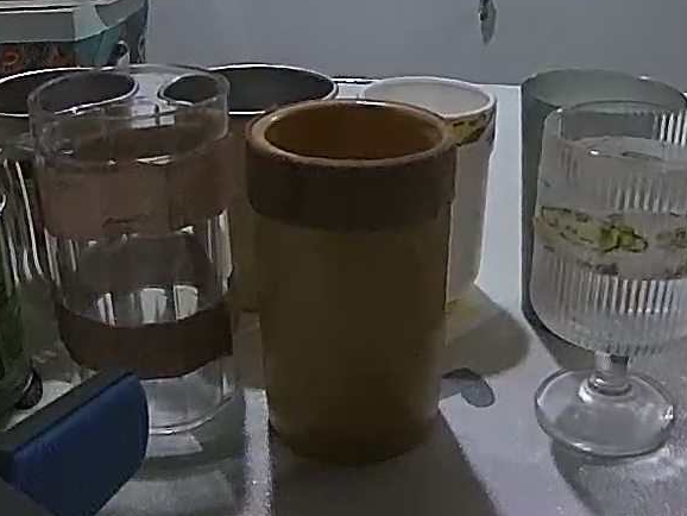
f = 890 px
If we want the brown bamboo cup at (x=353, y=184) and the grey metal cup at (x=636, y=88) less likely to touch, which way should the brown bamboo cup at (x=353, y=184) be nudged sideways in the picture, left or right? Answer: Left.
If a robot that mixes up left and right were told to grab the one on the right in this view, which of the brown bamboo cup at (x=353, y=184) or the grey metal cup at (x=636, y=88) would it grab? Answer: The brown bamboo cup.
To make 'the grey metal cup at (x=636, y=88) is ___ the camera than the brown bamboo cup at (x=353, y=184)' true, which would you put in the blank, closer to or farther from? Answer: Farther from.
